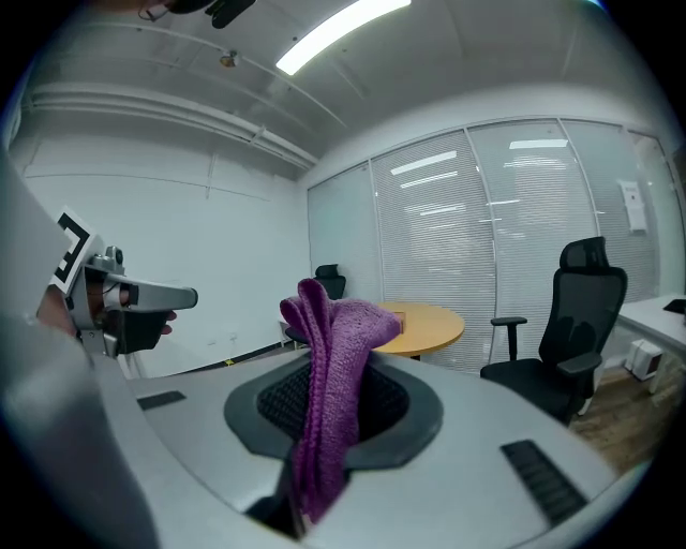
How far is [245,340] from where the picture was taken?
1804 mm

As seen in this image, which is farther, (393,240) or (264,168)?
(264,168)

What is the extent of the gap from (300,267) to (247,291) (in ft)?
2.930

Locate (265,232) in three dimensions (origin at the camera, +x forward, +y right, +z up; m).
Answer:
(2.075, -1.050, 0.532)

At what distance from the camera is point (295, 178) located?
8.101 ft

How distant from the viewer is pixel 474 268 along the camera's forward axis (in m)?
1.184

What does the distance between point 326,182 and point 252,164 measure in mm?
1113

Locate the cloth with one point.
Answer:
(328,379)

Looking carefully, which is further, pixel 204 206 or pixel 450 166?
pixel 204 206

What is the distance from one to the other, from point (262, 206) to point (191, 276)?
1.268 metres

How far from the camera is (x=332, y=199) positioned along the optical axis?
2110mm

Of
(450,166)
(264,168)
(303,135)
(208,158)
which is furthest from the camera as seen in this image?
(303,135)

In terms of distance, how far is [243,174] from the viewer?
1.810 metres

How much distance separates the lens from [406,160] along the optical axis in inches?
58.33

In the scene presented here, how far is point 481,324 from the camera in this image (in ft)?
3.734

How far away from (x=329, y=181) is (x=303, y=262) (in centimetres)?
124.4

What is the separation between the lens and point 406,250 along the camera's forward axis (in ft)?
5.133

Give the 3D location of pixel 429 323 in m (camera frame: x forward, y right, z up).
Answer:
(0.852, 0.510, -0.306)
